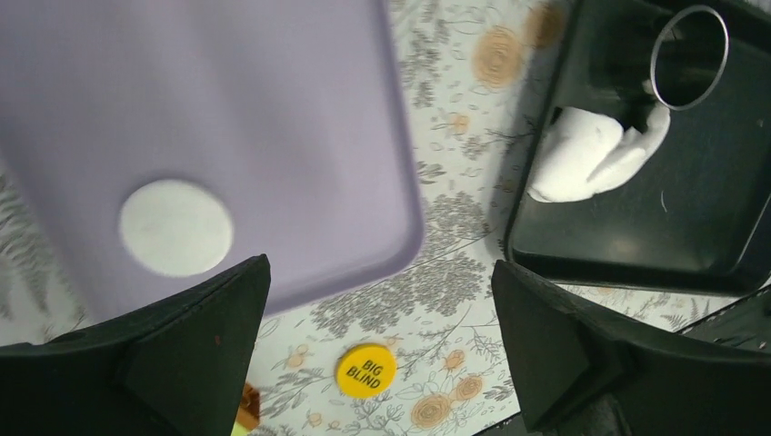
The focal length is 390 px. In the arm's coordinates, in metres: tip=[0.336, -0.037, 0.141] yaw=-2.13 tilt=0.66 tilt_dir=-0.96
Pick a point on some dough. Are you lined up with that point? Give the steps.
Dough: pixel (175, 226)
Where the gripper would land if lowered straight down: (329, 201)
Gap right in the image ≈ -0.096 m
Gap up in the image ≈ -0.011 m
Image right, in the arm's axes = (cos(yaw), sin(yaw)) = (cos(-2.13), sin(-2.13)) = (-0.531, -0.848)
Image up, in the arm's axes = (-sin(yaw), cos(yaw)) = (0.848, -0.531)
Move = gap right × image right + gap up × image up = -0.096 × (-0.531, -0.848) + (-0.011) × (0.848, -0.531) = (0.042, 0.087) m
Goal = tip + move = (0.336, -0.037) + (0.042, 0.087) = (0.378, 0.050) m
Length of the move = √(0.042² + 0.087²) = 0.097 m
Lined up (within 0.02 m)? 0.097 ≥ 0.02, so no
